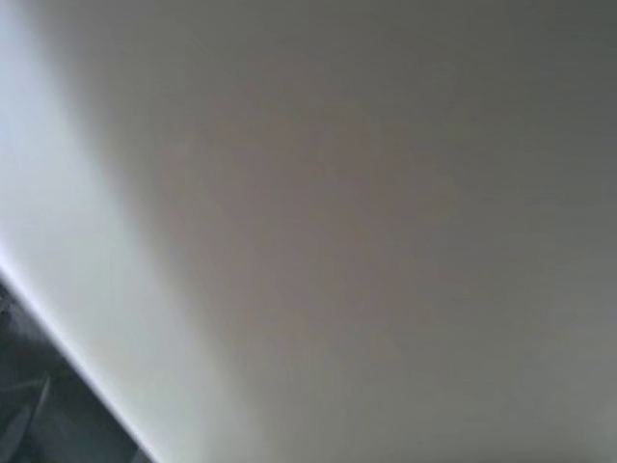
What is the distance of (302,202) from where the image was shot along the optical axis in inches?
3.72

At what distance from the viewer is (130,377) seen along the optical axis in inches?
4.96

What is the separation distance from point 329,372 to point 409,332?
0.028 m

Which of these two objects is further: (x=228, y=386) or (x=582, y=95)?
(x=228, y=386)

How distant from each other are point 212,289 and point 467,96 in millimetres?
79

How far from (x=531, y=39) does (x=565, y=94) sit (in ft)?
0.047

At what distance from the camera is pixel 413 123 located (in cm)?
8.6

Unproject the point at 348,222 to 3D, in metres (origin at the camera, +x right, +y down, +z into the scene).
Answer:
(0.009, -0.002, 0.096)

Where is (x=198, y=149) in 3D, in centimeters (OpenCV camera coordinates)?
(-2.6, -1.9, 9.0)

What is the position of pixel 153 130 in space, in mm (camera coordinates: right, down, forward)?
(-36, -23, 89)

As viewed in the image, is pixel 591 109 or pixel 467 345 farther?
pixel 467 345

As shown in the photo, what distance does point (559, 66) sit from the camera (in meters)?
0.080

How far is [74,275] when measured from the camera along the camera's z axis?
0.355ft

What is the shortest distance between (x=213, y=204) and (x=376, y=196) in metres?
0.040

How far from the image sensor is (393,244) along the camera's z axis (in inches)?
3.86

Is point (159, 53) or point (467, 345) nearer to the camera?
point (159, 53)

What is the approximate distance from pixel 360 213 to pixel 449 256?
0.085 feet

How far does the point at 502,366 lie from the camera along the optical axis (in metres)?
0.115

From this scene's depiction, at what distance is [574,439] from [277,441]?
0.324ft

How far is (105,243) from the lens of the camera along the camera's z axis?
0.337 feet

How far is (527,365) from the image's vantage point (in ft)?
0.375
